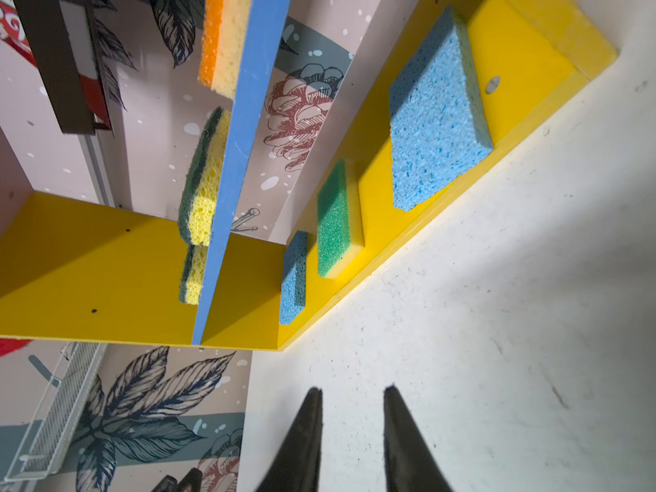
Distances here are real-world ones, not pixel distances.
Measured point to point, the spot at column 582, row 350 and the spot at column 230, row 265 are 19.8 inches apart.
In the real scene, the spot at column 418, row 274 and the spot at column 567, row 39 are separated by 5.7 inches, point to point.
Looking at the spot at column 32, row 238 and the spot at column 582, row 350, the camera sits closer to the spot at column 582, row 350.
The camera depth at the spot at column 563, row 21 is 3.8 inches.
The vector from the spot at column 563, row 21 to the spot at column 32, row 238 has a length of 24.1 inches.
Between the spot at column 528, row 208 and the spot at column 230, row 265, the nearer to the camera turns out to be the spot at column 528, row 208.
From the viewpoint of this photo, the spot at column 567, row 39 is 4.0 inches away.
